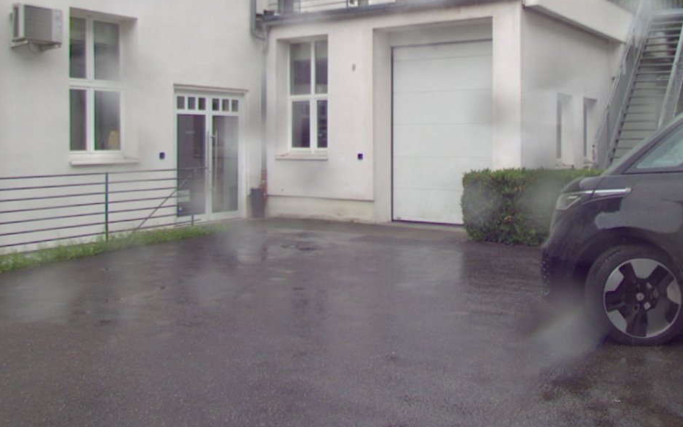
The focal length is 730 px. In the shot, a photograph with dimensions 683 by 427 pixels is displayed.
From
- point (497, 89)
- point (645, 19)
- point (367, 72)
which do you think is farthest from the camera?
point (645, 19)

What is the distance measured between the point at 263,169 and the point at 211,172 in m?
1.31

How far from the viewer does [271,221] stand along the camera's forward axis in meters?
15.0

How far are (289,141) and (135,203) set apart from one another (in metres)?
3.85

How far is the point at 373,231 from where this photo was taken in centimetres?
1293

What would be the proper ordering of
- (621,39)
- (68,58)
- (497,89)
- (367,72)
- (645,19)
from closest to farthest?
(68,58), (497,89), (367,72), (621,39), (645,19)

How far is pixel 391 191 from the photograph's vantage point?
14.3 meters

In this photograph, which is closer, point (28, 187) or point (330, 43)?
point (28, 187)

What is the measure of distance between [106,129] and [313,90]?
464cm

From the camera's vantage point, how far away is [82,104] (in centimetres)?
1441

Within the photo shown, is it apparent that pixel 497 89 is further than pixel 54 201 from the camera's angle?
Yes

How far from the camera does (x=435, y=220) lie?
13939 mm

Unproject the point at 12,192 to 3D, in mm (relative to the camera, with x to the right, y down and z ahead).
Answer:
(-4815, -314, 10907)

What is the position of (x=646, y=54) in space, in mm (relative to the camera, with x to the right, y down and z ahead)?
(8063, -4062, 18769)

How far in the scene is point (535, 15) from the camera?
1229 cm

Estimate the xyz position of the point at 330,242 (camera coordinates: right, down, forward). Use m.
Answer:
(-0.21, 0.53, 14.50)

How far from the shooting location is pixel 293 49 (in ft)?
50.3

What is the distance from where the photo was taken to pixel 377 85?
1372cm

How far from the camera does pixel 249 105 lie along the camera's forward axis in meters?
15.0

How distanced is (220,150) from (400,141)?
415 centimetres

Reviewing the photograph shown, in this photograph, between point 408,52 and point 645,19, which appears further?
point 645,19

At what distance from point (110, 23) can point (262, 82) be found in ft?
11.7

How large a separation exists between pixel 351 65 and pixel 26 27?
5.88 m
